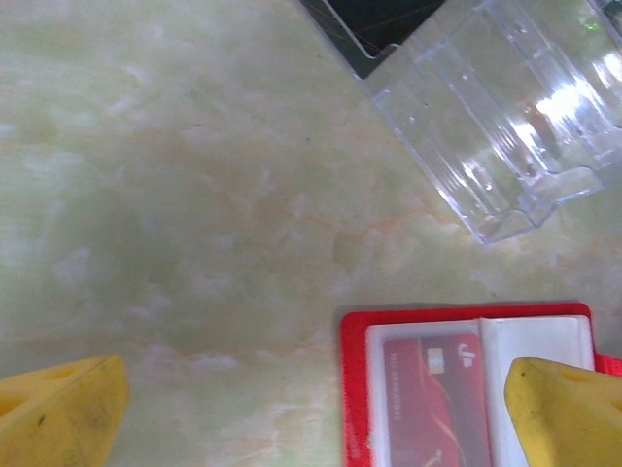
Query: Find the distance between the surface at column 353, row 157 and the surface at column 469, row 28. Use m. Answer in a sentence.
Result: It's about 0.082 meters.
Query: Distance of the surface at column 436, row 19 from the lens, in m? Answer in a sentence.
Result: It's roughly 0.176 meters from the lens.
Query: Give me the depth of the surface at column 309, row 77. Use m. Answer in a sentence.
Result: It's 0.192 meters away.
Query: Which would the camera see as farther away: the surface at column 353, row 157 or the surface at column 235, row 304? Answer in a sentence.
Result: The surface at column 353, row 157 is further away.
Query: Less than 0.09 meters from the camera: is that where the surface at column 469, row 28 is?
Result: no
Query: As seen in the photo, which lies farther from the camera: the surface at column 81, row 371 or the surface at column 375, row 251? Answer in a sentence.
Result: The surface at column 375, row 251 is the more distant one.
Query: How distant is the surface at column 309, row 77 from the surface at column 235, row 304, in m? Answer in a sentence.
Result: My estimate is 0.117 meters.
